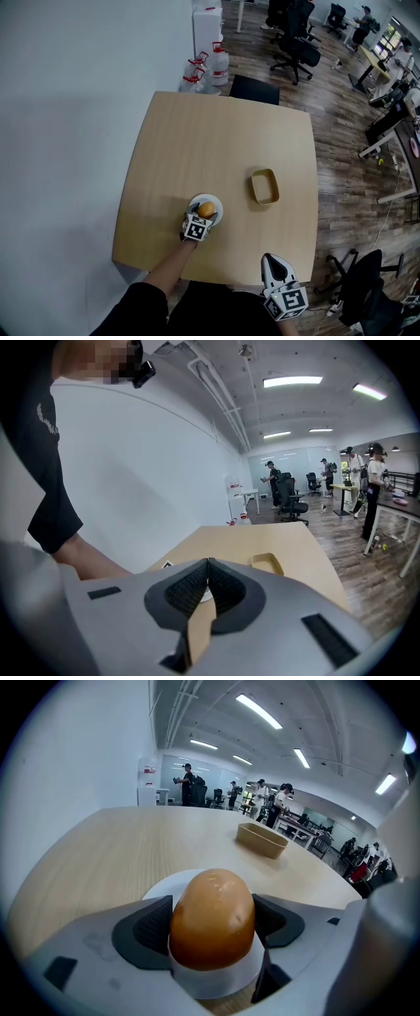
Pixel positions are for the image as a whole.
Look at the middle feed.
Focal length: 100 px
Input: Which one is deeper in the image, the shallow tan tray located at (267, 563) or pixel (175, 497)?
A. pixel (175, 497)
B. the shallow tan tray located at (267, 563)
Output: A
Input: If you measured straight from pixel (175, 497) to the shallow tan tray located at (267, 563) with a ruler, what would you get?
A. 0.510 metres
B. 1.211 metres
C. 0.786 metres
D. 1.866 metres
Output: C
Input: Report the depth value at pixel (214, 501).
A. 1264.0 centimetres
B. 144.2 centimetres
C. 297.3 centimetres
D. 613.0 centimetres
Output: B
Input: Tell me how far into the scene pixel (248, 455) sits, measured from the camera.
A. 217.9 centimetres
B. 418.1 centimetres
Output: B
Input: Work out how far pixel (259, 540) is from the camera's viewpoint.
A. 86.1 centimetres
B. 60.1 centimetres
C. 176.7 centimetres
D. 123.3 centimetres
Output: B
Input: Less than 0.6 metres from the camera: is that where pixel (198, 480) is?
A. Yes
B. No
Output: B
